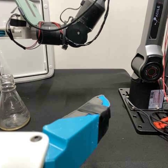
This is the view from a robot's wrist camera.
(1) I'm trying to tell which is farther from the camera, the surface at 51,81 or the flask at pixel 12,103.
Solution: The surface at 51,81
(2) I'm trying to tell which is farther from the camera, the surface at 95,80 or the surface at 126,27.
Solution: The surface at 126,27
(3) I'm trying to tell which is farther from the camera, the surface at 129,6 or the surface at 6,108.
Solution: The surface at 129,6
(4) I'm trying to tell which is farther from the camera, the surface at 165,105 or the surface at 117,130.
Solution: The surface at 165,105
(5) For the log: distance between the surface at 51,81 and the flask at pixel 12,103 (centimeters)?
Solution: 34.7cm
